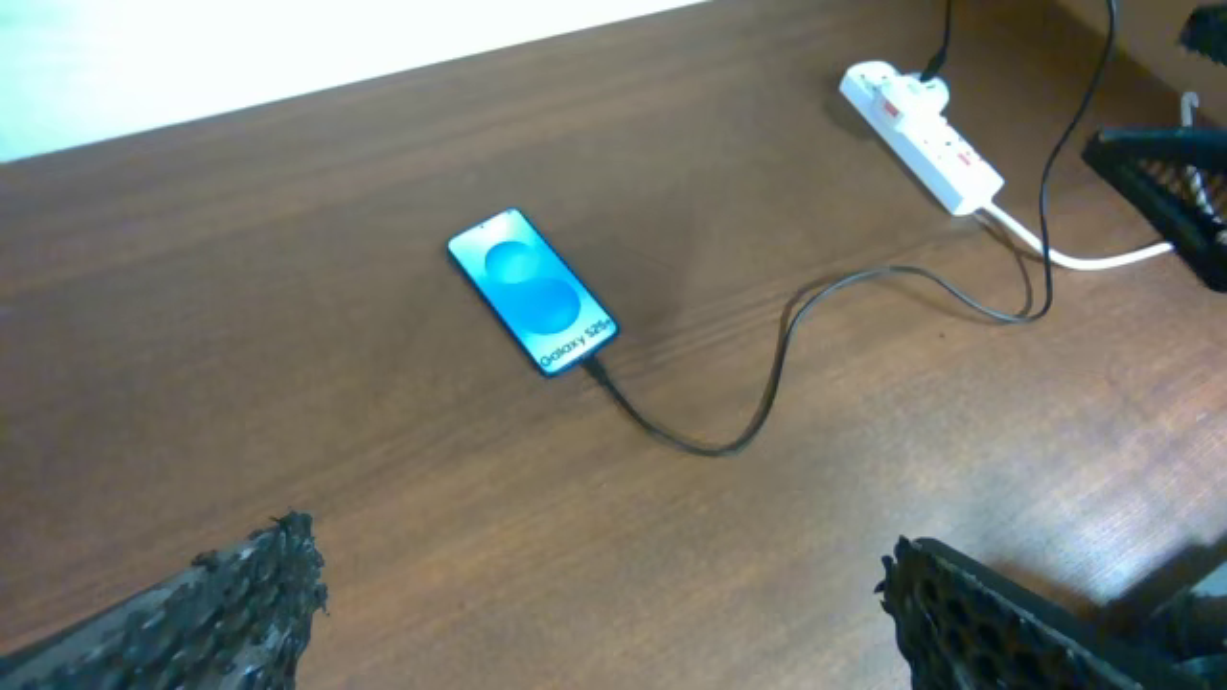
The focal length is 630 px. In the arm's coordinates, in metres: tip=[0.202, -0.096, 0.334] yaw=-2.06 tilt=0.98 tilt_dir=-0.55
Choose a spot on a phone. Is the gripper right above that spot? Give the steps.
Phone: pixel (560, 324)
Where the gripper would land: (565, 672)
Gap right in the picture: about -0.015 m
Gap up in the picture: about 0.255 m
Picture right, in the arm's axes = (cos(yaw), sin(yaw)) = (cos(-2.06), sin(-2.06)) = (-0.470, -0.883)
Picture up, in the arm's axes = (-sin(yaw), cos(yaw)) = (0.883, -0.470)
Move = gap right * picture right + gap up * picture up = -0.015 * (-0.470, -0.883) + 0.255 * (0.883, -0.470) = (0.232, -0.107) m
Target = tip + move = (0.202, -0.096) + (0.232, -0.107) = (0.434, -0.203) m
Length of the move = sqrt(0.232^2 + (-0.107)^2) = 0.255 m
Lined up (within 0.02 m)? 0.255 >= 0.02, so no
